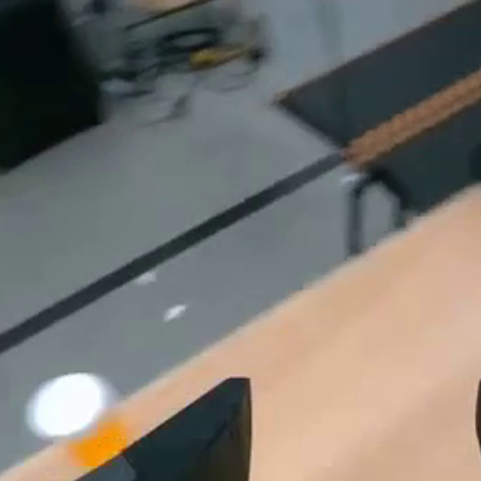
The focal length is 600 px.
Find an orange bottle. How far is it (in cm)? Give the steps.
Location: (72, 417)
Endpoints: (62, 445), (108, 383)
Size in pixels = sqrt((108 - 62)**2 + (445 - 383)**2) = 77 px
Actual size ~ 2.7 cm
Distance = focal length * actual size / size in pixels = 600 * 2.7 / 77 = 21.0 cm
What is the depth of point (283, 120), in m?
2.136
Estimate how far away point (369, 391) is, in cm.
27.4
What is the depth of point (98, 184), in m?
2.022
